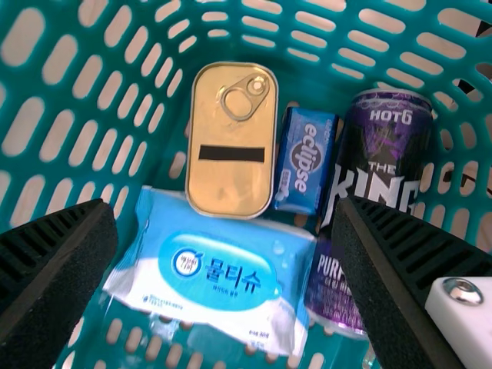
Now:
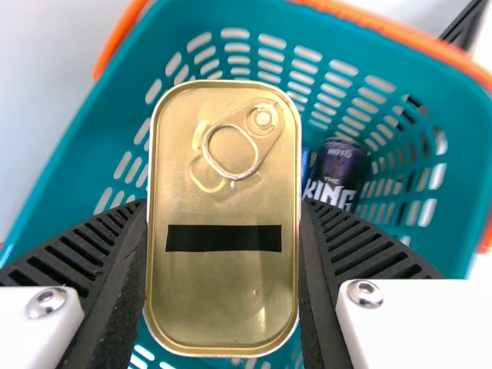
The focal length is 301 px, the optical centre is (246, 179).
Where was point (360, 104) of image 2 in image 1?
[449, 20]
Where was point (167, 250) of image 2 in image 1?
moved
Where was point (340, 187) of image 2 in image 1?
[399, 180]
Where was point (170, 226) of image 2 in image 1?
moved
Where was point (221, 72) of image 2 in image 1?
out of view
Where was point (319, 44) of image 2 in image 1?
out of view
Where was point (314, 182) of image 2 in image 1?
[349, 172]
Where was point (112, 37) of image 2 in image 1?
out of view
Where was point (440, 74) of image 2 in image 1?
out of view
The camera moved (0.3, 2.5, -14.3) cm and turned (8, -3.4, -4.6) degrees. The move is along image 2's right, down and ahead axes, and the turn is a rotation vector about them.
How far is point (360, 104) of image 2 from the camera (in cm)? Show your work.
Match in image 1: (449, 20)
Lens distortion: small
Without the rotation = (449, 20) rotated by (-8, 3.4, 4.6) degrees = (474, 82)
Parallax in x = 474 − 360 = 114 px
Pixels from centre = 474 − 246 = 228 px
Depth = (focal length × move right − pixels from centre × move ahead) / parallax = (301 × 0.3 − 228 × (-14.3)) / 114 = (90.3 − (-3260.4)) / 114 = 3350.7 / 114 = 29.4 cm
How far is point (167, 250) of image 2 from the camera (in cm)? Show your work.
Match in image 1: it moved, so can't triangulate
Estimated depth ≈ 11.3 cm
